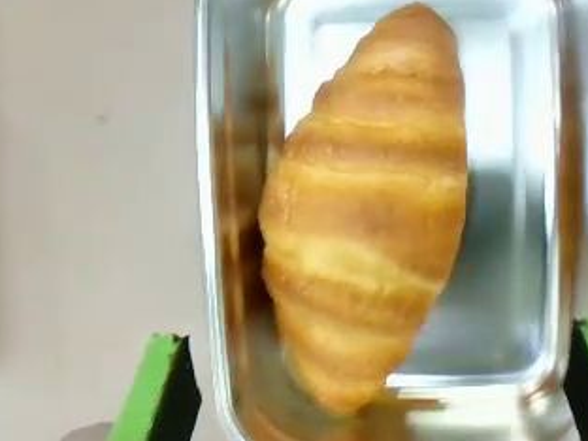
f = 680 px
Question: For my lab report, what is the width of the bread?
Answer: ~67 mm

Question: wondering how long the bread is
Answer: ~131 mm

Question: Along the viewing direction, how far away is the container?
Answer: ~215 mm

Question: Using depth, how far is the container at column 228, row 181 from the bread at column 368, row 206?
Answer: ~46 mm

